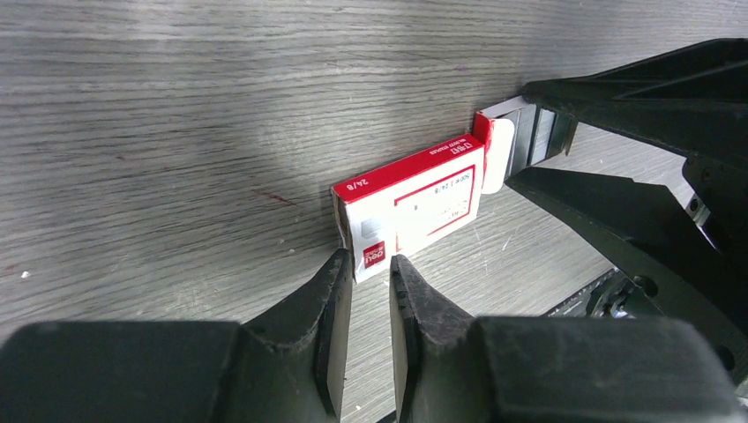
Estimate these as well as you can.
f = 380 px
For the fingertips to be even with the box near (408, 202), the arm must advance 1.5cm.
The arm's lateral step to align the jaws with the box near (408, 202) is 1.6cm to the right.
